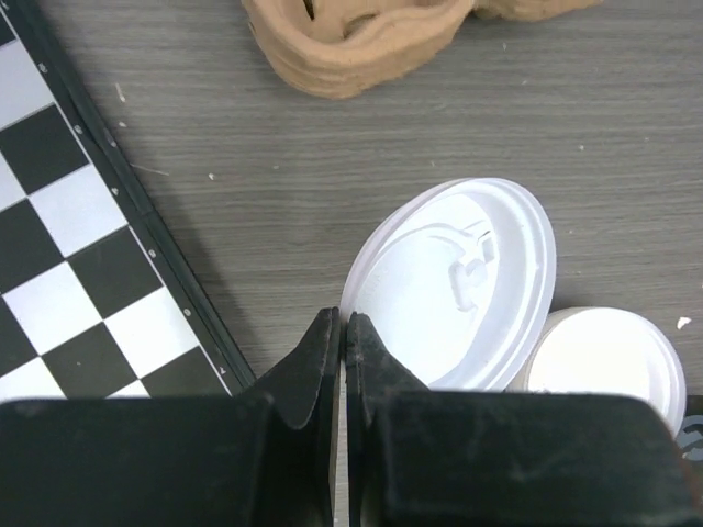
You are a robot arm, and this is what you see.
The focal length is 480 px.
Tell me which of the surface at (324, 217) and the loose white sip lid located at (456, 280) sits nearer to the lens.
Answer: The loose white sip lid located at (456, 280).
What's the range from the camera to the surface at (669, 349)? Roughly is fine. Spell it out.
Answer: Twenty-seven centimetres.
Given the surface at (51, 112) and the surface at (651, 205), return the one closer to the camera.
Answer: The surface at (51, 112).
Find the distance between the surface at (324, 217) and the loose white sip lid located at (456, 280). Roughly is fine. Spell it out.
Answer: Twelve centimetres.
